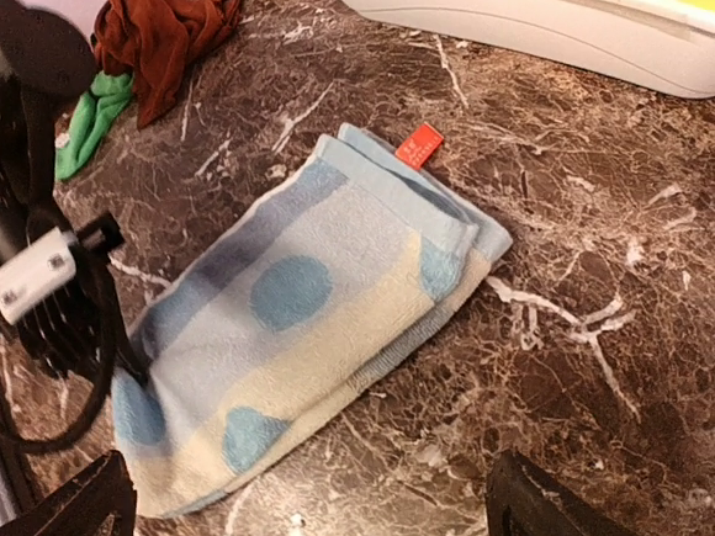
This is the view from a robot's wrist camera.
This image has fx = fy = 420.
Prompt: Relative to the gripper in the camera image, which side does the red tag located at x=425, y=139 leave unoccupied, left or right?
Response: left

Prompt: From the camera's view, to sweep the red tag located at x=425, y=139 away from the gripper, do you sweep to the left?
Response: no

